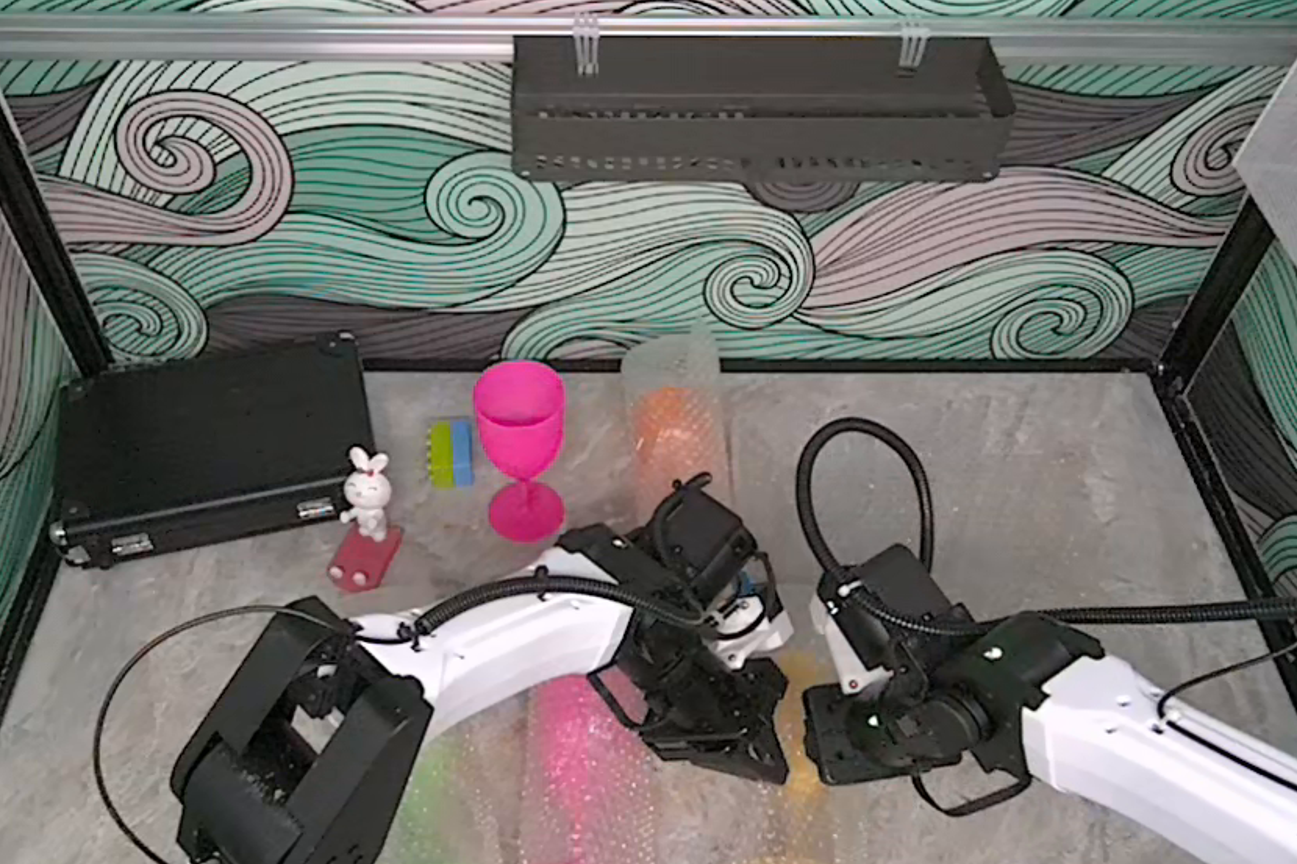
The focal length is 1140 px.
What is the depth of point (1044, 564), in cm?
106.5
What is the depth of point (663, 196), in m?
1.102
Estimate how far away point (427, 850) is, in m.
0.796
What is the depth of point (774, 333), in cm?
124.3
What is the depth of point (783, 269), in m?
1.198
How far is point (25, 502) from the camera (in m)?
1.134
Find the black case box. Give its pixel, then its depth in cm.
(271, 435), 116.0 cm
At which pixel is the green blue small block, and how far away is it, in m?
(447, 449), 1.164 m
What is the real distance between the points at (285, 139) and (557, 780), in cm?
64.3
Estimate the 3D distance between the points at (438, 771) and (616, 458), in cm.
40.4
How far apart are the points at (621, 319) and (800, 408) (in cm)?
21.4
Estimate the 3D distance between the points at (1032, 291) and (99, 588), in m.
0.986
